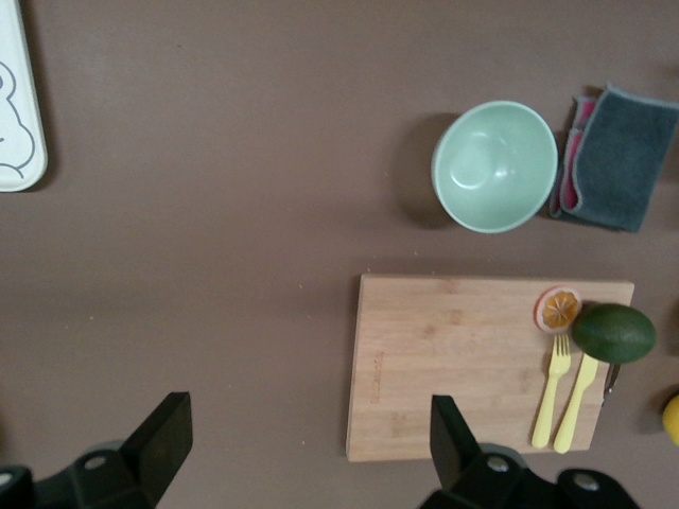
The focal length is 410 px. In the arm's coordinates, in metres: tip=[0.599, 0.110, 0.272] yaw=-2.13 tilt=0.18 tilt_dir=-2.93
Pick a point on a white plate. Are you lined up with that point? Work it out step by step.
White plate: at (22, 140)
Going straight down, the gripper lands at: (294, 249)
Error right in the image ≈ -0.240 m
Error up in the image ≈ 0.113 m
Image right, in the arm's axes = (cos(yaw), sin(yaw)) = (cos(-2.13), sin(-2.13)) = (-0.531, -0.848)
Image up, in the arm's axes = (-sin(yaw), cos(yaw)) = (0.848, -0.531)
Move = error right * image right + error up * image up = -0.240 * (-0.531, -0.848) + 0.113 * (0.848, -0.531) = (0.223, 0.144) m
New position = tip + move = (0.599, 0.110) + (0.223, 0.144) = (0.822, 0.254) m
Distance to move = sqrt(0.223^2 + 0.144^2) = 0.265 m
Lined up (within 0.02 m)? 0.265 >= 0.02, so no
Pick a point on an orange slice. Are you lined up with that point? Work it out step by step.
Orange slice: at (559, 304)
Going straight down, the gripper lands at: (294, 249)
Error right in the image ≈ 0.299 m
Error up in the image ≈ -0.075 m
Image right, in the arm's axes = (cos(yaw), sin(yaw)) = (cos(-2.13), sin(-2.13)) = (-0.531, -0.848)
Image up, in the arm's axes = (-sin(yaw), cos(yaw)) = (0.848, -0.531)
Move = error right * image right + error up * image up = 0.299 * (-0.531, -0.848) + (-0.075) * (0.848, -0.531) = (-0.222, -0.214) m
New position = tip + move = (0.599, 0.110) + (-0.222, -0.214) = (0.377, -0.104) m
Distance to move = sqrt((-0.222)^2 + (-0.214)^2) = 0.308 m
Lined up (within 0.02 m)? 0.308 >= 0.02, so no
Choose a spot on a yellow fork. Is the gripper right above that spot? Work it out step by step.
Yellow fork: at (559, 363)
Going straight down, the gripper lands at: (294, 249)
Error right in the image ≈ 0.306 m
Error up in the image ≈ -0.148 m
Image right, in the arm's axes = (cos(yaw), sin(yaw)) = (cos(-2.13), sin(-2.13)) = (-0.531, -0.848)
Image up, in the arm's axes = (-sin(yaw), cos(yaw)) = (0.848, -0.531)
Move = error right * image right + error up * image up = 0.306 * (-0.531, -0.848) + (-0.148) * (0.848, -0.531) = (-0.288, -0.181) m
New position = tip + move = (0.599, 0.110) + (-0.288, -0.181) = (0.311, -0.071) m
Distance to move = sqrt((-0.288)^2 + (-0.181)^2) = 0.340 m
Lined up (within 0.02 m)? 0.340 >= 0.02, so no
